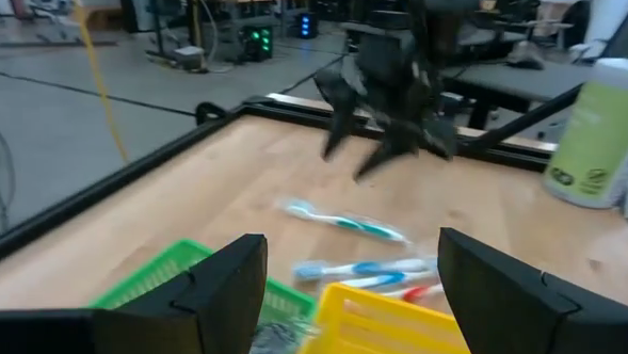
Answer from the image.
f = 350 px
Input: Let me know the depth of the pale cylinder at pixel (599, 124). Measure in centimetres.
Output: Roughly 48.7 cm.
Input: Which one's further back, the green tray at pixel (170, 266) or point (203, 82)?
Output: Point (203, 82).
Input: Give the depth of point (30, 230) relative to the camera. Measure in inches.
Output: Roughly 15.4 in.
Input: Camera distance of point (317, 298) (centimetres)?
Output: Roughly 35.0 cm.
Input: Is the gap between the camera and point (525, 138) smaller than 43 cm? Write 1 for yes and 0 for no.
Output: 0
